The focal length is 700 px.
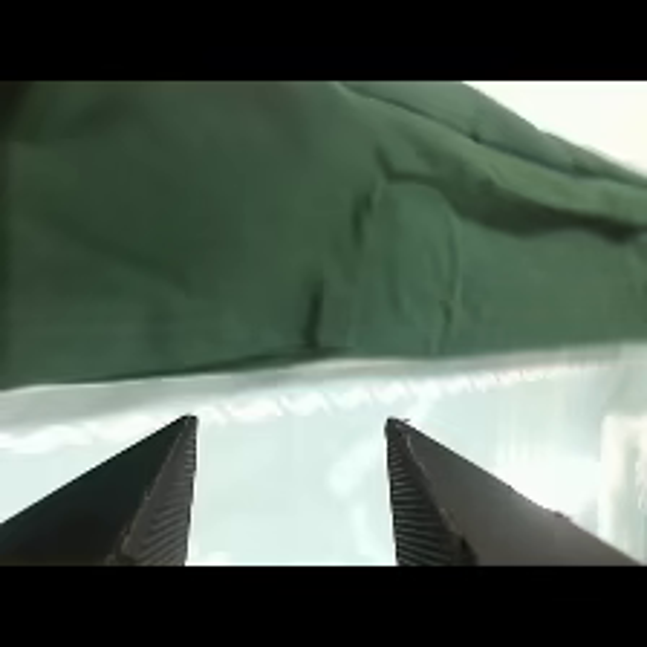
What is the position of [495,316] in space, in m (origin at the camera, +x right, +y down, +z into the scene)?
(0.131, -0.013, 0.469)

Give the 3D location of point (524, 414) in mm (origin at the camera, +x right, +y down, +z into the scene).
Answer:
(166, 59, 517)

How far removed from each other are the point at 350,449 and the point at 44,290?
0.193 meters

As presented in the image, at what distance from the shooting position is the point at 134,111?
270 millimetres

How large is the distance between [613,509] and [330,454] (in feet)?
1.355

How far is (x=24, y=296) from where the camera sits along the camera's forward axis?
24.9 cm

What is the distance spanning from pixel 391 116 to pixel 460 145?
0.205 ft

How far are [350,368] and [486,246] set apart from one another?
0.469 feet

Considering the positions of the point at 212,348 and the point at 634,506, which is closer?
the point at 212,348

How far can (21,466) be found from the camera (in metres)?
0.253

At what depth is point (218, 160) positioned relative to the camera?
30.0cm

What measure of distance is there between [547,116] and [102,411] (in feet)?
1.278

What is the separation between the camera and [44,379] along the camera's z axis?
257 millimetres

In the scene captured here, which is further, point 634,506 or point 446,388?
point 634,506

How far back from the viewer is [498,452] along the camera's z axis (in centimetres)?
49.3

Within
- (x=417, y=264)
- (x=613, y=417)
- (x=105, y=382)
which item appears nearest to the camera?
(x=105, y=382)

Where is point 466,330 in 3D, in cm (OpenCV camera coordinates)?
(10.6, -0.3, 44.7)

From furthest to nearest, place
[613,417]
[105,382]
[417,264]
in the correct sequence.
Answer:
1. [613,417]
2. [417,264]
3. [105,382]

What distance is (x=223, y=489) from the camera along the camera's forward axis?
321mm

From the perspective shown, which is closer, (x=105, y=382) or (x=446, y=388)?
(x=105, y=382)

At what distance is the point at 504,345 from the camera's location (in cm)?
48.5

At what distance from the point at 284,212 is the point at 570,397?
1.146 ft

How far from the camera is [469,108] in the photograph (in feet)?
1.409
